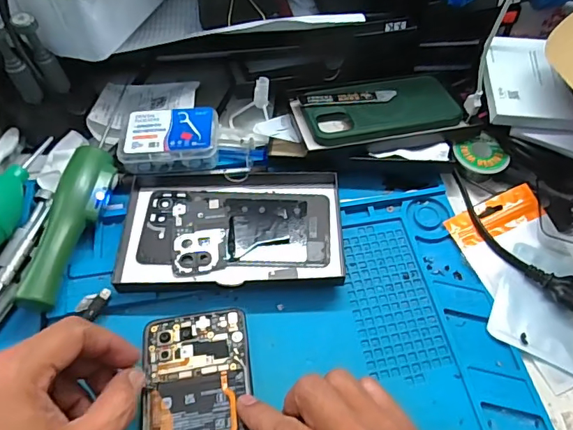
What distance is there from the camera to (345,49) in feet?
1.527

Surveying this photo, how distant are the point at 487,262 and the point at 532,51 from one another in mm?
222

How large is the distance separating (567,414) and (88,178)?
414mm

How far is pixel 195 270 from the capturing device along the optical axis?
15.06 inches

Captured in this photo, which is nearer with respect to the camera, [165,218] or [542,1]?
[165,218]

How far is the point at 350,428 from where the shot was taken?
0.892 feet

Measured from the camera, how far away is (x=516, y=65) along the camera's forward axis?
1.429ft

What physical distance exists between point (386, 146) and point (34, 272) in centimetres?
30.6

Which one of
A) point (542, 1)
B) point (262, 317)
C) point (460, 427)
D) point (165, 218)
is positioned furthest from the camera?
point (542, 1)

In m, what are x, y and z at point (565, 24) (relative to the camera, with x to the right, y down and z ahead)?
(0.243, -0.165, 0.387)

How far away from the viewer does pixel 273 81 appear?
0.460 m

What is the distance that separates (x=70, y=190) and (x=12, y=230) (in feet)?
0.171

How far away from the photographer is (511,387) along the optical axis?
34.0 cm

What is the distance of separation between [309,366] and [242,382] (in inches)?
1.96

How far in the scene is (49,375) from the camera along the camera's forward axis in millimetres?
263

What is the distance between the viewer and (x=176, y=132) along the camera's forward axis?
0.421 meters

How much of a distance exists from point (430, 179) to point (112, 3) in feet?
1.040

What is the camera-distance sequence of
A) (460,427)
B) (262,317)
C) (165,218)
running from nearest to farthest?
(460,427) → (262,317) → (165,218)

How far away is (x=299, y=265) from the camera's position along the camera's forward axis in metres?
0.383

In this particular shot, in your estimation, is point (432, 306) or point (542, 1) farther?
point (542, 1)

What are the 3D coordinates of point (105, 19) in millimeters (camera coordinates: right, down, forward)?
(-148, -162, 395)

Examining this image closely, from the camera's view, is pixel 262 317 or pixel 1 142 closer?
pixel 262 317

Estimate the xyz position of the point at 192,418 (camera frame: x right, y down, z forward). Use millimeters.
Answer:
(-63, 137, 329)
